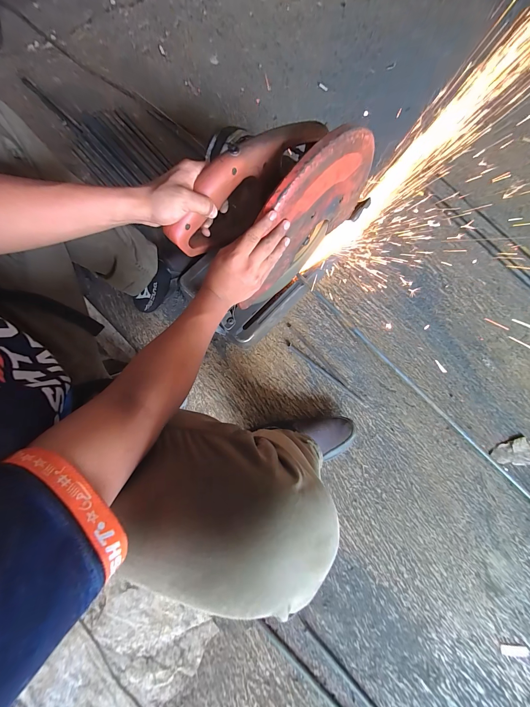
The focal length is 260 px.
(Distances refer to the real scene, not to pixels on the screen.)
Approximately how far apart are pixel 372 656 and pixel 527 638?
0.353 metres

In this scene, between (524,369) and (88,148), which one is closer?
(524,369)

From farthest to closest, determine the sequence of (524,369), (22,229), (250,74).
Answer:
(250,74) → (524,369) → (22,229)

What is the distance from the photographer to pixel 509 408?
27.29 inches

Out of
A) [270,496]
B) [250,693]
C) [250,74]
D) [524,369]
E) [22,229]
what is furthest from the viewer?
[250,74]

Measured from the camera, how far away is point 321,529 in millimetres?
209

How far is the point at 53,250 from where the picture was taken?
422mm

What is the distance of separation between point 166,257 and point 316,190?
446 mm

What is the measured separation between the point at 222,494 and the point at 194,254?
347 mm

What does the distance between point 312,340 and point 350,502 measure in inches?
16.48

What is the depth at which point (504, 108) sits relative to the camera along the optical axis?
0.682 metres

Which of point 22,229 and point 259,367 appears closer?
point 22,229

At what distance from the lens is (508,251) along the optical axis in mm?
775

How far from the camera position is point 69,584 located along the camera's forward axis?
0.154 meters

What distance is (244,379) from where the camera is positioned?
71.0cm

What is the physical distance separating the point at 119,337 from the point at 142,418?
1.828 feet

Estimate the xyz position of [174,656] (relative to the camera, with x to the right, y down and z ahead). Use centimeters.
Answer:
(-19.7, 66.2, 57.5)

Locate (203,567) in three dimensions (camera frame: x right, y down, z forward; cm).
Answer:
(-4.3, 15.1, 18.6)

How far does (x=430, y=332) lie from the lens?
0.734 m

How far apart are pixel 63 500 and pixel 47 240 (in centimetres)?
31.3

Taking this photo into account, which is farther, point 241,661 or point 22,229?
point 241,661

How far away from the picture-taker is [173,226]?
14.07 inches

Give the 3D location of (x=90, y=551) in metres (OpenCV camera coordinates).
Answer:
(-0.113, 0.128, 0.170)
